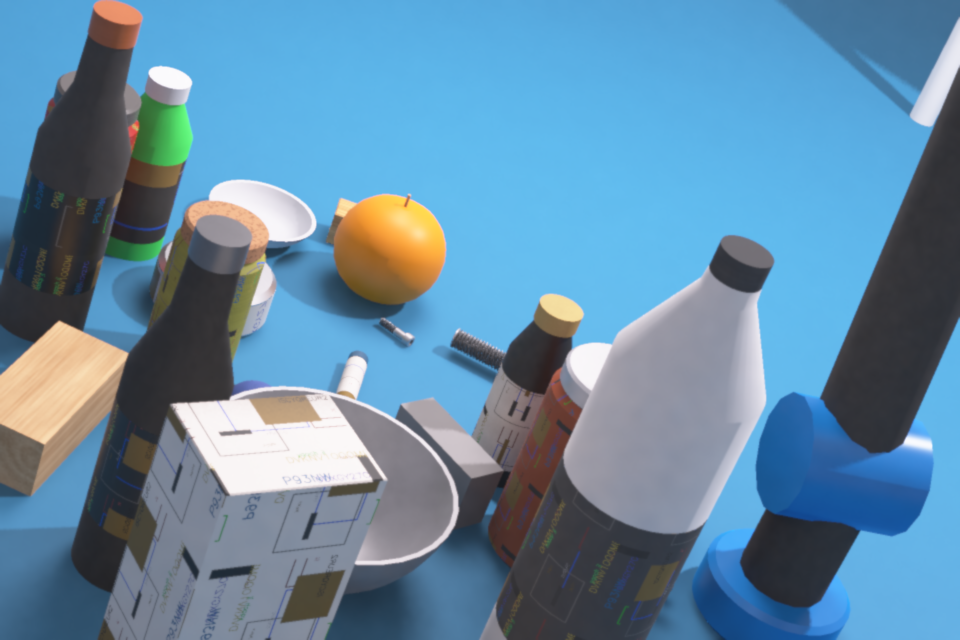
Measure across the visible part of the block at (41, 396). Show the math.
Real span ≈ 6.4 cm
Endpoints: (10, 367), (85, 437)
Apparent span = sqrt((85 - 10)^2 + (437 - 367)^2) = 103 px
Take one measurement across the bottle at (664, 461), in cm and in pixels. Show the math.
Real span ≈ 8.6 cm
Endpoints: (577, 422), (722, 487)
Apparent span = sqrt((722 - 577)^2 + (487 - 422)^2) = 159 px
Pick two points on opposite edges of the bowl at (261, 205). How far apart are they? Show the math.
Real span ≈ 7.3 cm
Endpoints: (232, 180), (301, 239)
Apparent span = sqrt((301 - 232)^2 + (239 - 180)^2) = 91 px
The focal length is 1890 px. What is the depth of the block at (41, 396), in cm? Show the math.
Depth = focal length * real span / apparent span = 1890 * 6.4 / 103 = 117.4 cm
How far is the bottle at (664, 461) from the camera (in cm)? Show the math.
Depth = focal length * real span / apparent span = 1890 * 8.6 / 159 = 102.2 cm
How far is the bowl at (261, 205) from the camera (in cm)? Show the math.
Depth = focal length * real span / apparent span = 1890 * 7.3 / 91 = 151.6 cm
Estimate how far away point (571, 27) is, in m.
2.015
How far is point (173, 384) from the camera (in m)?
0.998
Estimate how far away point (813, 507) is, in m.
1.161
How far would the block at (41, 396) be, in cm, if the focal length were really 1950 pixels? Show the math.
Depth = focal length * real span / apparent span = 1950 * 6.4 / 103 = 121.2 cm
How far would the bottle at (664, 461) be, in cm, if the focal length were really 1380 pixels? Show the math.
Depth = focal length * real span / apparent span = 1380 * 8.6 / 159 = 74.6 cm
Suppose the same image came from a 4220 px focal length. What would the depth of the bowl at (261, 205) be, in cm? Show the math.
Depth = focal length * real span / apparent span = 4220 * 7.3 / 91 = 338.5 cm
